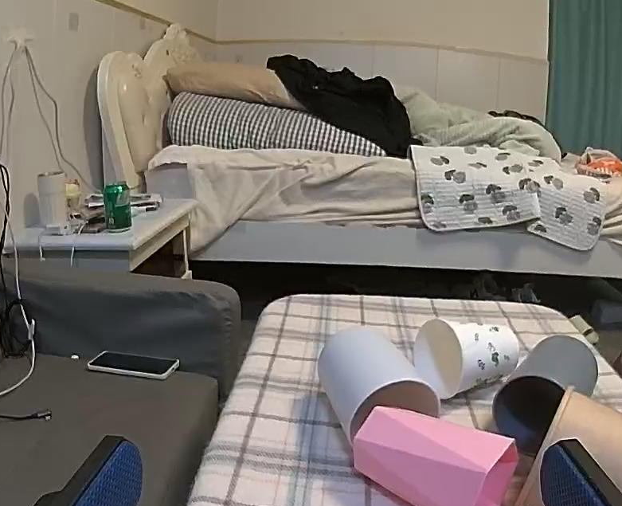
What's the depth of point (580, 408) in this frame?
26 centimeters
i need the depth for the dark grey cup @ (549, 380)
32 centimeters
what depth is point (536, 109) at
284 centimeters
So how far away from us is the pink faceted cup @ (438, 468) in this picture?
26 centimeters
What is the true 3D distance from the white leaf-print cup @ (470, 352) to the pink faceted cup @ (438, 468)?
15 centimeters
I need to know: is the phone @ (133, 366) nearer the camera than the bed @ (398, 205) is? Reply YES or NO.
YES
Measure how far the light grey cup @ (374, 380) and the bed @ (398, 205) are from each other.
127 centimeters
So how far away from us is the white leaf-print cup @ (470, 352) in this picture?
39 centimeters
